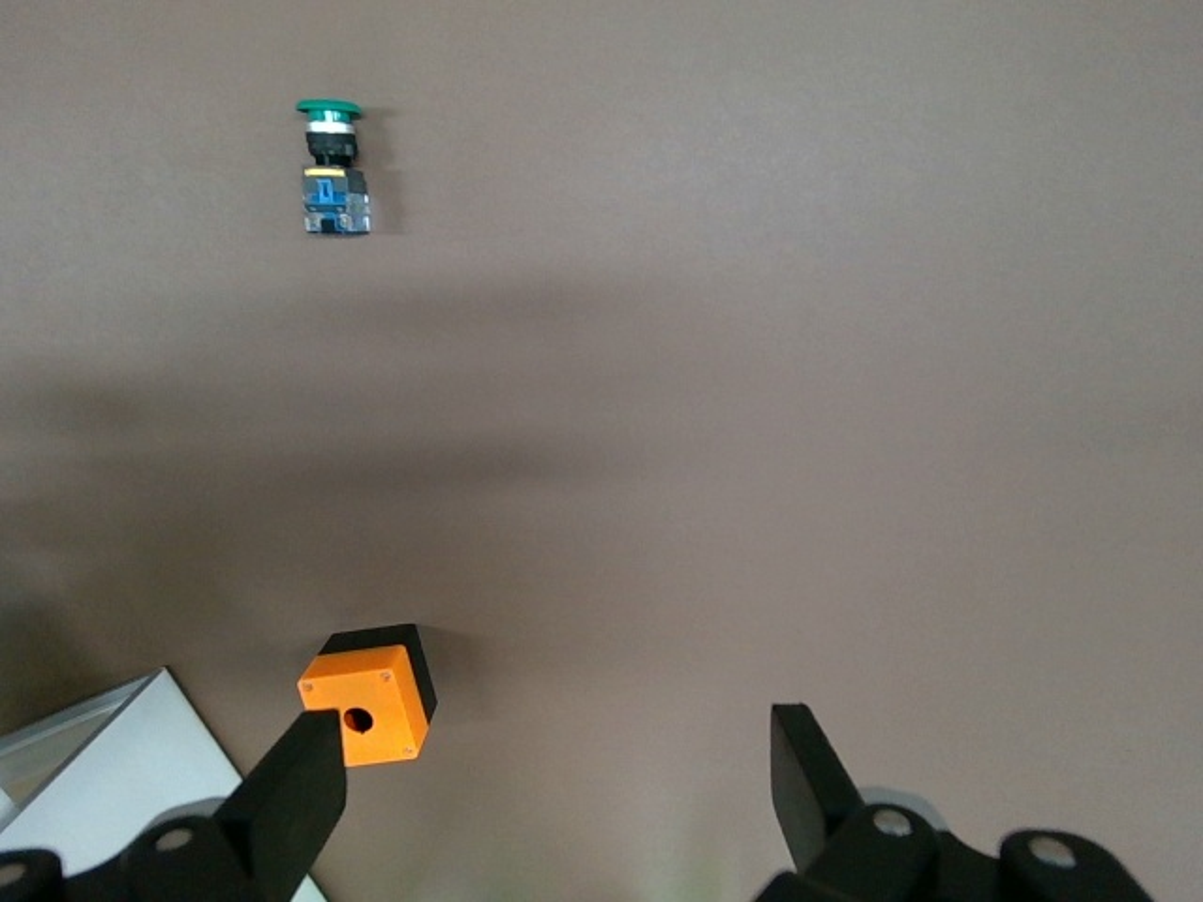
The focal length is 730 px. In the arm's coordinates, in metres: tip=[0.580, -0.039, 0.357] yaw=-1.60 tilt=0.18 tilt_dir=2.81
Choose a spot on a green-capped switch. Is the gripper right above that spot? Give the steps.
Green-capped switch: at (335, 164)
Going straight down, the gripper lands at: (612, 392)
Gap right in the image ≈ -0.174 m
Gap up in the image ≈ 0.153 m
Image right, in the arm's axes = (cos(yaw), sin(yaw)) = (cos(-1.60), sin(-1.60)) = (-0.029, -1.000)
Image up, in the arm's axes = (-sin(yaw), cos(yaw)) = (1.000, -0.029)
Move = gap right × image right + gap up × image up = -0.174 × (-0.029, -1.000) + 0.153 × (1.000, -0.029) = (0.158, 0.170) m
Goal = tip + move = (0.580, -0.039) + (0.158, 0.170) = (0.738, 0.131) m
Length of the move = √(0.158² + 0.170²) = 0.232 m
Lined up (within 0.02 m)? 0.232 ≥ 0.02, so no
